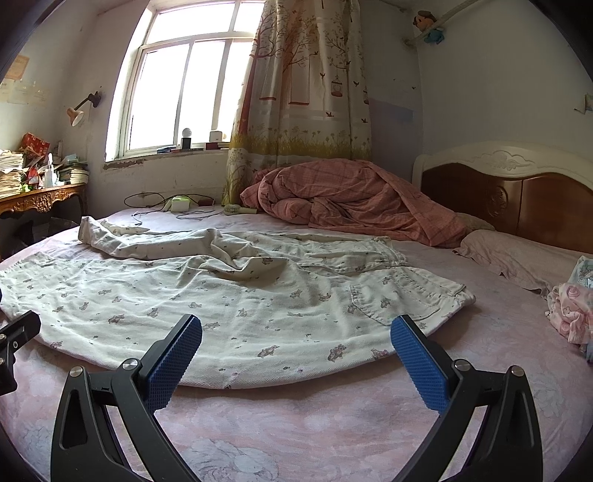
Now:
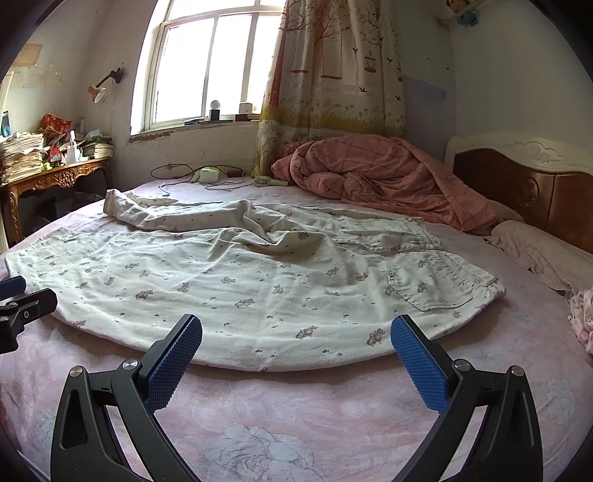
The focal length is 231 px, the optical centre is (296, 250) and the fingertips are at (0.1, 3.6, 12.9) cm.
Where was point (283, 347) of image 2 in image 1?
[245, 365]
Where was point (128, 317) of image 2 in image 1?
[101, 340]
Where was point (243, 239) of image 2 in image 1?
[210, 266]
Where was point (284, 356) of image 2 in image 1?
[246, 373]
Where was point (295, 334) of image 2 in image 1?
[258, 353]
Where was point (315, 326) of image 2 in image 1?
[276, 345]
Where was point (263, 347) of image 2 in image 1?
[226, 366]
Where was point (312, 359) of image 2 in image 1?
[274, 376]
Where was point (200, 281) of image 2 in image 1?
[168, 306]
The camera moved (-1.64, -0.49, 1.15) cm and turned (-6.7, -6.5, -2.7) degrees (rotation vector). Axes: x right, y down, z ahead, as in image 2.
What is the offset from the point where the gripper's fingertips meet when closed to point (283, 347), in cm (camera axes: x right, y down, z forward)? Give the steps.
In image 1: (245, 365)
Lens distortion: too large to triangulate
Depth by eye ~ 18.3 cm
Right of the camera ~ -1.1 cm
Down from the camera ~ 8.2 cm
Offset = (right, down, depth) - fingertips = (-1.1, 8.2, 18.3) - (0.1, 3.6, 12.9) = (-1.2, 4.6, 5.4) cm
Between the fingers? no
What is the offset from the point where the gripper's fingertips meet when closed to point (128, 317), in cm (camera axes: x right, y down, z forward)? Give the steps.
In image 1: (101, 340)
Lens distortion: too large to triangulate
Depth by eye ~ 18.6 cm
Right of the camera ~ -17.8 cm
Down from the camera ~ 7.1 cm
Offset = (right, down, depth) - fingertips = (-17.8, 7.1, 18.6) - (0.1, 3.6, 12.9) = (-17.9, 3.5, 5.7) cm
Between the fingers? no
